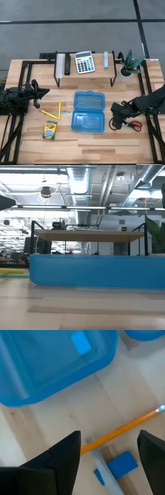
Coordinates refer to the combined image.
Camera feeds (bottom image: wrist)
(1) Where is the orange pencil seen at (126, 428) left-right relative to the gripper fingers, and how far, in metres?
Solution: 0.022 metres right
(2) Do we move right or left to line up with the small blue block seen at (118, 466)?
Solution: Right
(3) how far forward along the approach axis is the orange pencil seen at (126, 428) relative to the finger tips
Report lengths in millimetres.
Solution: Approximately 49 millimetres
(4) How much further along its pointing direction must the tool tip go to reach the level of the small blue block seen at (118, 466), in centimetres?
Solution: Approximately 3.7 centimetres
